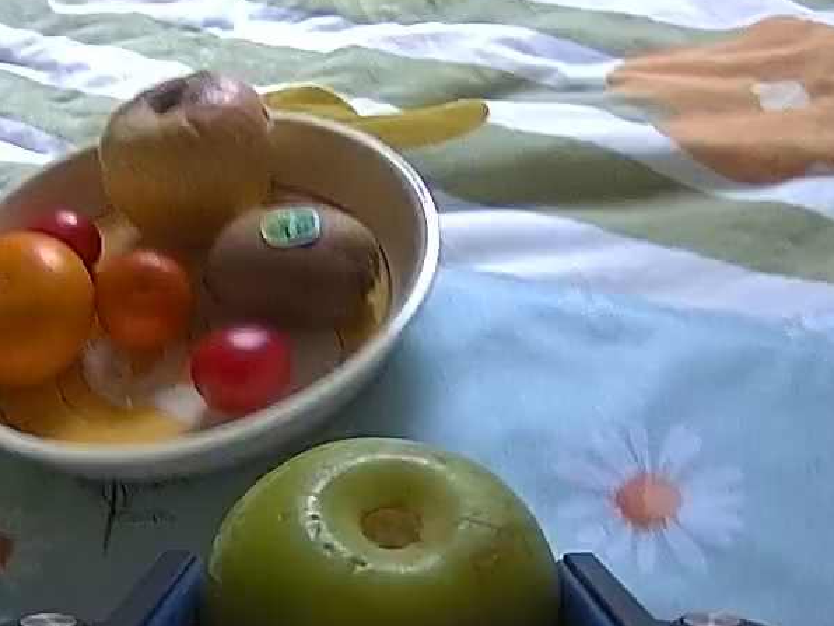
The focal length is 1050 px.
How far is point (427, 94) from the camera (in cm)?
86.3
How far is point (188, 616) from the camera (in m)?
0.122
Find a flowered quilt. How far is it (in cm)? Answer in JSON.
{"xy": [694, 87], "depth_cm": 81.9}
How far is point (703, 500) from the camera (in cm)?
31.5
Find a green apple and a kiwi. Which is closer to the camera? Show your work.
Green apple: at (384, 593), depth ≈ 11.7 cm
Kiwi: at (283, 265), depth ≈ 36.5 cm
Compare the depths: 11.7 < 36.5
Answer: green apple
